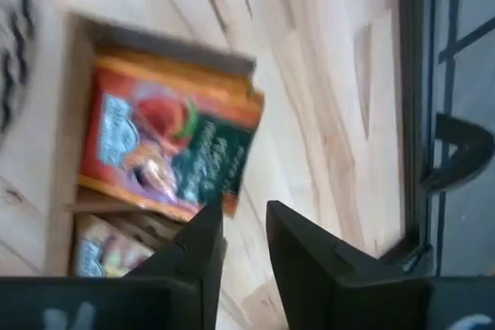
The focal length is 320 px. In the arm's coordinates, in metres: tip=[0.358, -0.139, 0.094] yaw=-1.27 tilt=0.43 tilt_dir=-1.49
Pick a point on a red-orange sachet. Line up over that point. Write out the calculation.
Red-orange sachet: at (162, 143)
Spot straight below the gripper: (206, 167)
Offset right in the image ≈ -0.016 m
Offset up in the image ≈ 0.010 m
Image right, in the arm's axes = (cos(yaw), sin(yaw)) = (cos(-1.27), sin(-1.27)) = (0.296, -0.955)
Image up, in the arm's axes = (-sin(yaw), cos(yaw)) = (0.955, 0.296)
Move = offset right × image right + offset up × image up = -0.016 × (0.296, -0.955) + 0.010 × (0.955, 0.296) = (0.005, 0.018) m
New position = tip + move = (0.358, -0.139) + (0.005, 0.018) = (0.363, -0.121) m
Distance to move = √(0.005² + 0.018²) = 0.019 m
Lined up already (within 0.02 m)? 0.019 < 0.02, so yes
